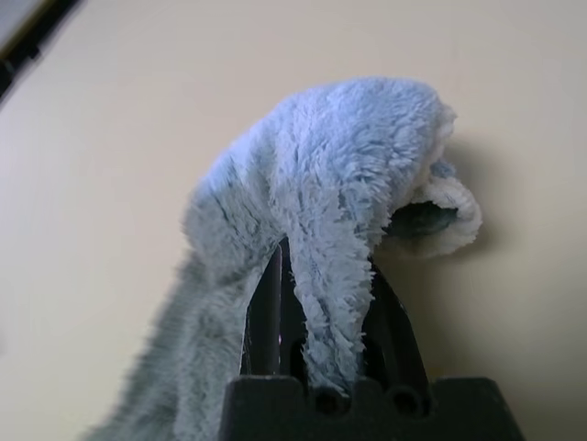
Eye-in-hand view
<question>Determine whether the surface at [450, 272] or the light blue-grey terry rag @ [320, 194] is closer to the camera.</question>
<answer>the light blue-grey terry rag @ [320, 194]</answer>
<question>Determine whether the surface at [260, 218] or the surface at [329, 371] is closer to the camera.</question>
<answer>the surface at [329, 371]</answer>
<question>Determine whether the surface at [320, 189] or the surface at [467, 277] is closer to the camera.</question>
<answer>the surface at [320, 189]</answer>
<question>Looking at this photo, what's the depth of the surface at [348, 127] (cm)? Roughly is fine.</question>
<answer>around 10 centimeters</answer>
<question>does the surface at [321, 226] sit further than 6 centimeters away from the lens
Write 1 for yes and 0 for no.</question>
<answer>1</answer>
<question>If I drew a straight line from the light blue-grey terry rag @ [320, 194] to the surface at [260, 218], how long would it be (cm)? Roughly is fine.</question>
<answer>around 3 centimeters</answer>
